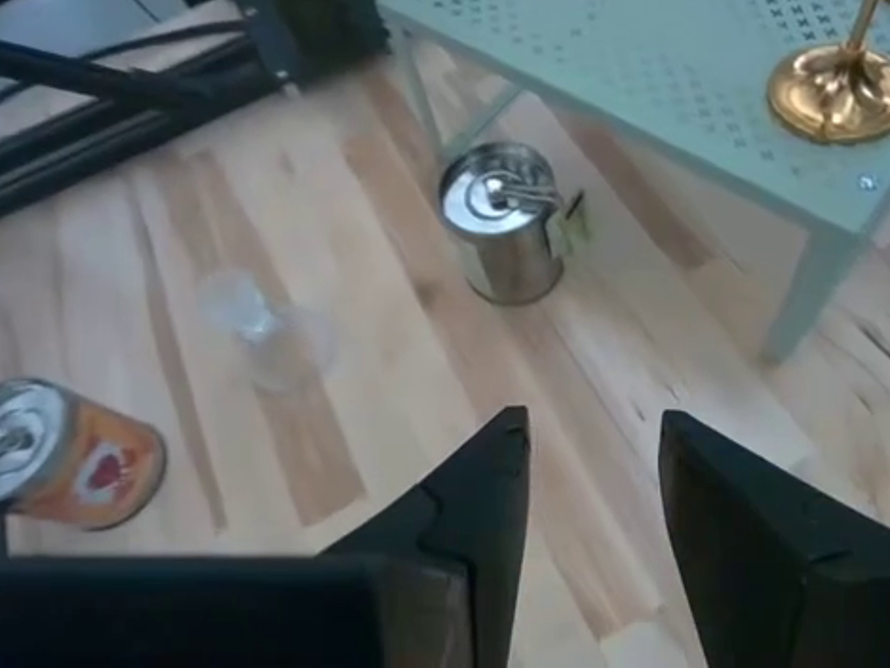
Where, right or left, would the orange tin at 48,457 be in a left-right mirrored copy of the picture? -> Right.
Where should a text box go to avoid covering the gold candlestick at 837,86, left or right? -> Left.
